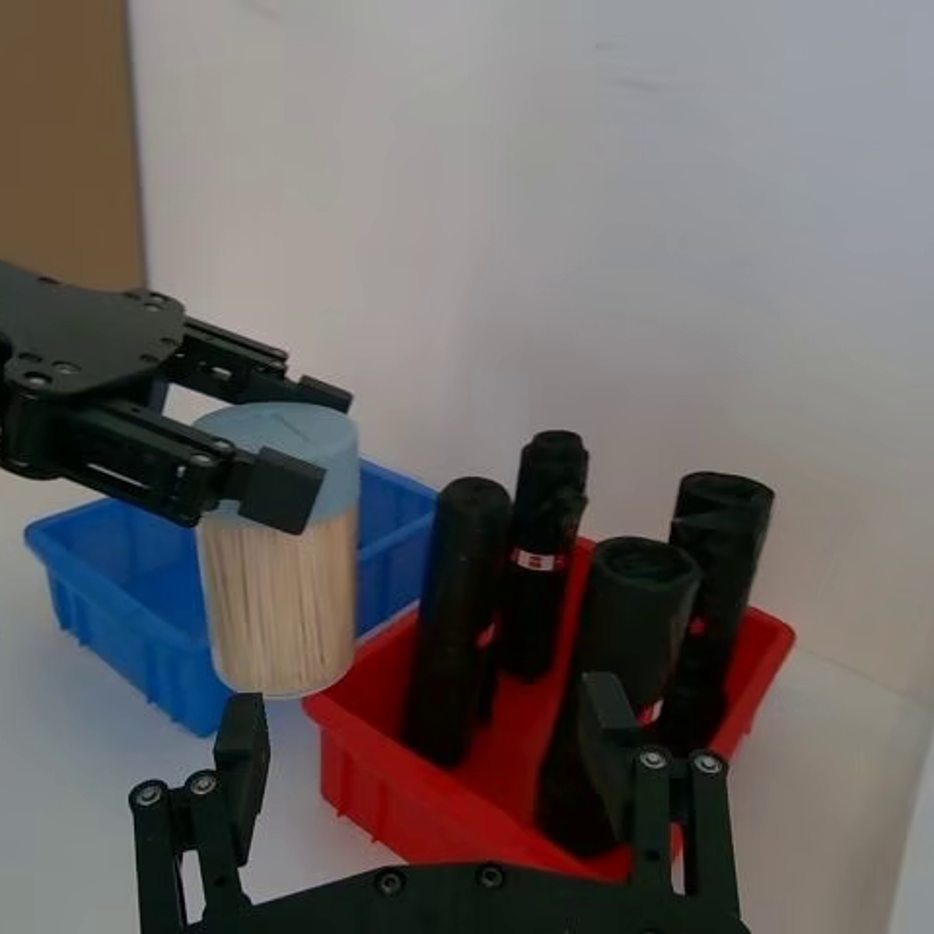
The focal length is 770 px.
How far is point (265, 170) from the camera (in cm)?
73.3
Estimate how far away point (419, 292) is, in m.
0.663
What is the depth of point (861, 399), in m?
0.466
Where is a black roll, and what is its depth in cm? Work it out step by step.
Pixel: (454, 672)
Edge pixels: (418, 615), (491, 626)
Span in pixels = √((491 − 418)² + (626 − 615)²) = 74 px
Physical span ≈ 3.6 cm
Distance = focal length × physical span ÷ span in pixels = 770 × 3.6 ÷ 74 = 37.5 cm
